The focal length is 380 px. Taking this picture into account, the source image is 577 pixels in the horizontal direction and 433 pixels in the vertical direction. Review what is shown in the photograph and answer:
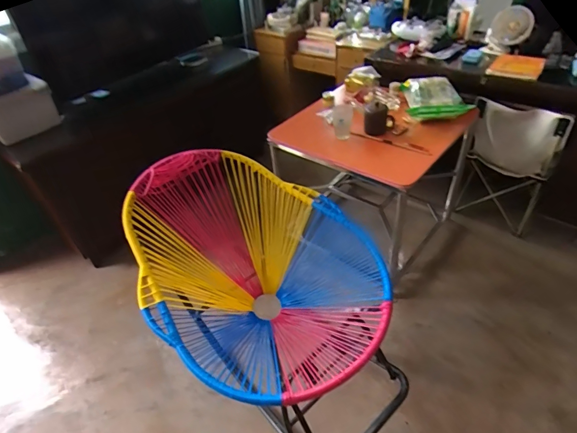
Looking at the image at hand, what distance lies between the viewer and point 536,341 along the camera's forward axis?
56.99 inches

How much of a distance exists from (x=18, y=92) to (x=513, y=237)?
93.74 inches

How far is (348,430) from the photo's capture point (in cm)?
124.5

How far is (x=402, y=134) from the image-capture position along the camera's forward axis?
59.50 inches

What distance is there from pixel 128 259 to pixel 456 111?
5.389 feet

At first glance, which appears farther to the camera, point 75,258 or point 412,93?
point 75,258

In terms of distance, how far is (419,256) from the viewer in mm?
1769

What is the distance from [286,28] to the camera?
2271 mm

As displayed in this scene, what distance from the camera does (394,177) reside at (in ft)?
4.866

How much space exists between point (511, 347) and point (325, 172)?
3.651 ft

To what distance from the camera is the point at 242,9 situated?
7.906 ft

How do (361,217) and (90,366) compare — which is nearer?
(90,366)

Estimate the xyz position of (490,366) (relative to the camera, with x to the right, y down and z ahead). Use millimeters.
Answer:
(749, 555, 1391)

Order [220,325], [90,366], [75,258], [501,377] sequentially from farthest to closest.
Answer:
1. [75,258]
2. [90,366]
3. [501,377]
4. [220,325]

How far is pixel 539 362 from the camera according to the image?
1.386m

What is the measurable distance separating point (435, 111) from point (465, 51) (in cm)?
51.6

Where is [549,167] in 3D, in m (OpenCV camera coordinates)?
(1.115, -0.211, 1.605)

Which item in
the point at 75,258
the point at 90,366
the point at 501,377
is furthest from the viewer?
the point at 75,258

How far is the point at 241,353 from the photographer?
1165 millimetres

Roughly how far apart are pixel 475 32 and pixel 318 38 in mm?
912

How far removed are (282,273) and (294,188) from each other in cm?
34.5

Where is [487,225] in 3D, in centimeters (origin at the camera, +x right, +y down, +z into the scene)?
(100.6, 4.6, 189.5)

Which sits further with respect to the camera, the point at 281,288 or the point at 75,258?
the point at 75,258
